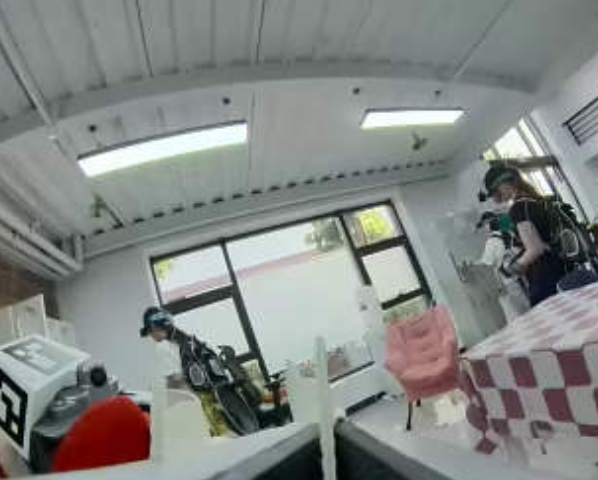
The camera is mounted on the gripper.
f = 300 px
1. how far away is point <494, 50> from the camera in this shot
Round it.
Close to 2.3 m.
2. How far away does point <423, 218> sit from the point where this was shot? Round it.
I'd say 4.0 m.
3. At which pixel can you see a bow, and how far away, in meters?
This photo doesn't show any bow.
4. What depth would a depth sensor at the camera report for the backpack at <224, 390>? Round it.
Estimated at 2.0 m.
